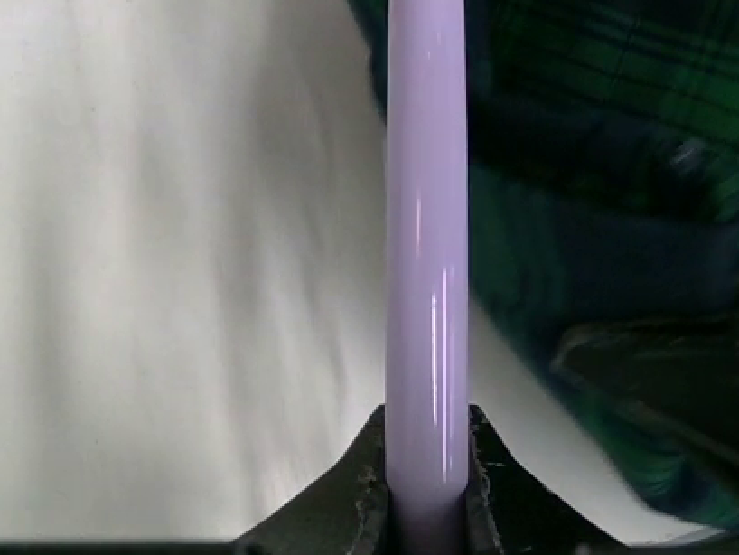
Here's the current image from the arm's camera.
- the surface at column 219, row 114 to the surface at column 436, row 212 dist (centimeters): 18.0
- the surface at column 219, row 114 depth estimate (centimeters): 26.7
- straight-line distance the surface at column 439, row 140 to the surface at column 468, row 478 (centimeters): 5.1
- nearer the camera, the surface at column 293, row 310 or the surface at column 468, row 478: surface at column 468, row 478
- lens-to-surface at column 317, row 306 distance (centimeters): 25.5
